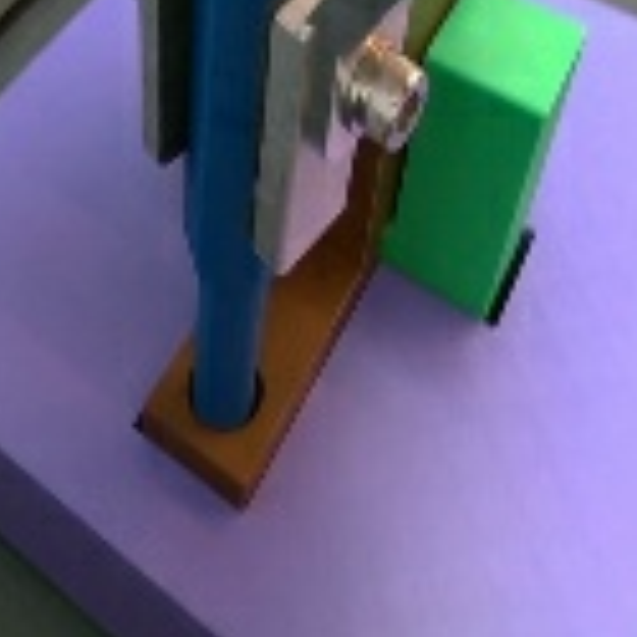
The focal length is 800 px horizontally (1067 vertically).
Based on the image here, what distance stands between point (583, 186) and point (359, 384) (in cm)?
9.4

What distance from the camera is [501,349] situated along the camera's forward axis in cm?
22.5

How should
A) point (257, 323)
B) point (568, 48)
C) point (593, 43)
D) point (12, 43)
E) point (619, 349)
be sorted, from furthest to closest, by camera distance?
1. point (12, 43)
2. point (593, 43)
3. point (619, 349)
4. point (568, 48)
5. point (257, 323)

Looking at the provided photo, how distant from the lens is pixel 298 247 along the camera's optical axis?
143mm

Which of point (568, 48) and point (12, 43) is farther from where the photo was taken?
point (12, 43)

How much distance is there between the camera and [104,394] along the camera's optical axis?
20.3cm

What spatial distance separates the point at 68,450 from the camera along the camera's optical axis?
0.194m

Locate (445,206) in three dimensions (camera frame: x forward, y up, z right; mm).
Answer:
(215, 22, 32)

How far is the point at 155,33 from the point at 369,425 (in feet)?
0.332

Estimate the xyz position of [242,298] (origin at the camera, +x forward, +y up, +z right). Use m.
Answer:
(0.166, 0.003, -0.016)

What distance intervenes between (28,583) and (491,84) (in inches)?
6.54

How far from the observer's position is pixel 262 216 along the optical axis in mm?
139

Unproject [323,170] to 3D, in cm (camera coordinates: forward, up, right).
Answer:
(13.7, 1.9, 0.0)

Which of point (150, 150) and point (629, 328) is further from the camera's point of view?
point (629, 328)

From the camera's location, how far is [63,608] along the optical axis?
8.98 inches

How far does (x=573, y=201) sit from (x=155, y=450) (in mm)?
141

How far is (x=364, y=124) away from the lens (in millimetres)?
123

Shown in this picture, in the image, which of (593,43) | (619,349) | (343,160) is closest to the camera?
(343,160)

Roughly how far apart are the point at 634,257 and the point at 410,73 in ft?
0.487

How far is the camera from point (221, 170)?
0.475ft

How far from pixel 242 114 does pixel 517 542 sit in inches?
4.22

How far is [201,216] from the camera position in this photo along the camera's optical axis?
0.153m

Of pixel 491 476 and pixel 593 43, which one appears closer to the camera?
pixel 491 476
